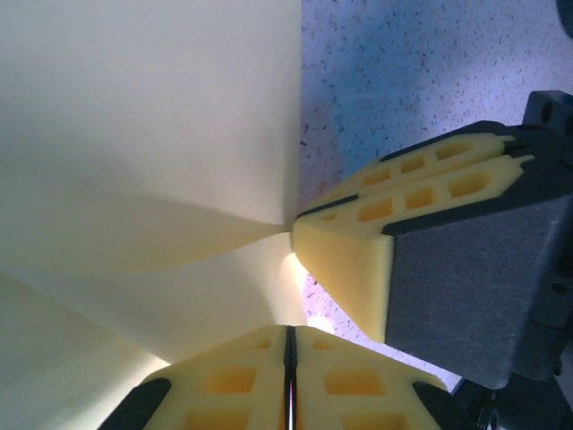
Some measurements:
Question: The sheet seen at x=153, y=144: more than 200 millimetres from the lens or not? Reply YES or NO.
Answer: NO

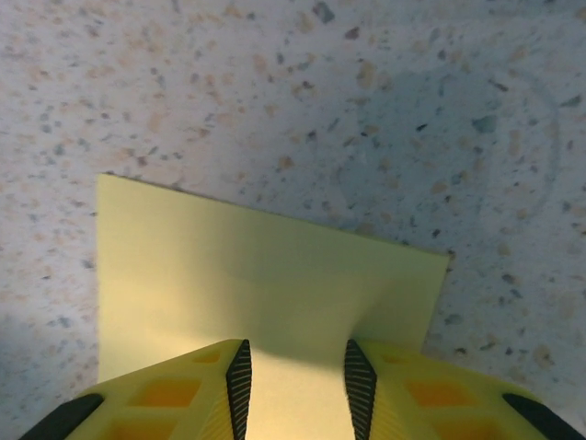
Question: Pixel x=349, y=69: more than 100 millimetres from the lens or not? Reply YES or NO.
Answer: NO

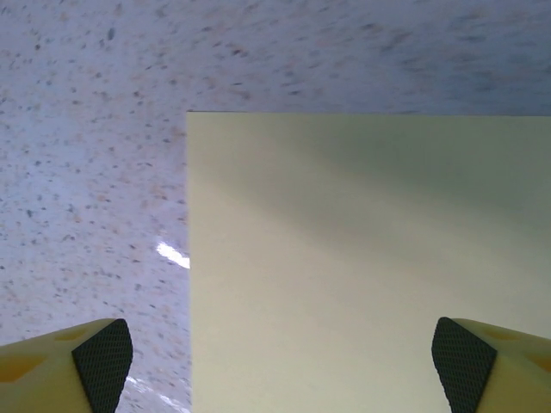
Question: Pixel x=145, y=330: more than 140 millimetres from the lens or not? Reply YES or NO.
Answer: YES

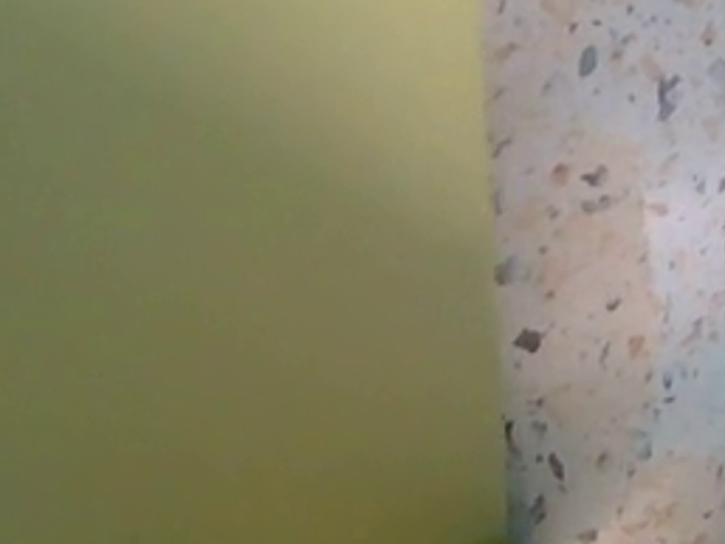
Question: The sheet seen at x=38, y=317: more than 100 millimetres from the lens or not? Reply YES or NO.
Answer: NO

